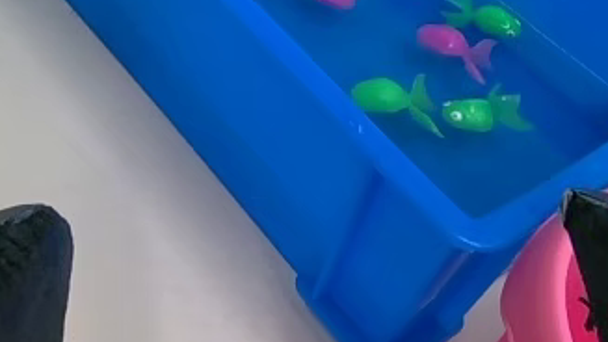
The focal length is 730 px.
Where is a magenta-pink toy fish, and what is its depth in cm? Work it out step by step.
Position in the image: (437, 38)
Opposite edges: (417, 40), (489, 62)
Span in the image = √((489 − 417)² + (62 − 40)²) = 75 px
True span ≈ 3.8 cm
Distance = focal length × true span ÷ span in the image = 730 × 3.8 ÷ 75 = 37.0 cm
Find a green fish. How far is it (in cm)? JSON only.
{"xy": [495, 23], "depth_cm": 36.5}
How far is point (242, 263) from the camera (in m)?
0.267
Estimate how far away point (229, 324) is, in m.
0.250
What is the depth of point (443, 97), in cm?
33.2
